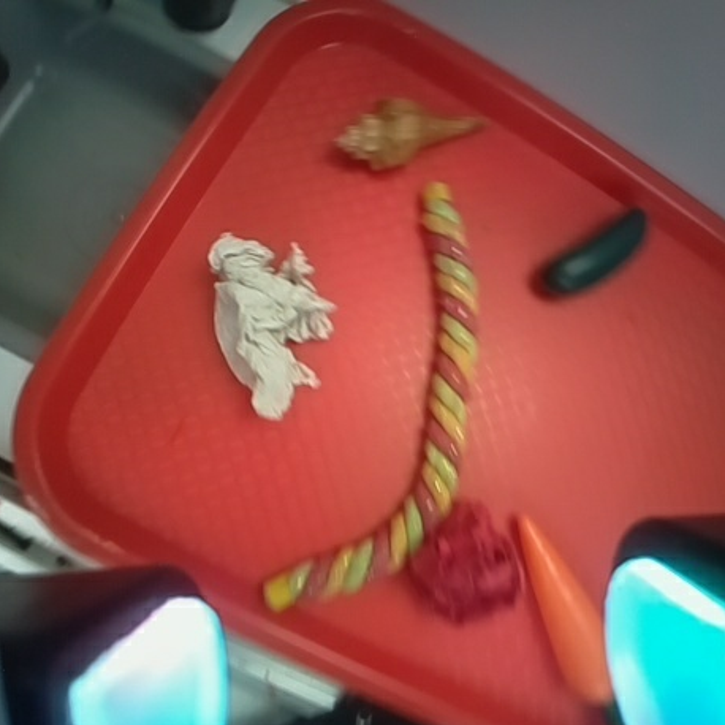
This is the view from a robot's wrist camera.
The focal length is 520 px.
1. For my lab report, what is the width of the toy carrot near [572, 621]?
2.4 centimeters.
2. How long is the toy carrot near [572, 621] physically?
8.1 centimeters.
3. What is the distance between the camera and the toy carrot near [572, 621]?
23.4 centimeters.
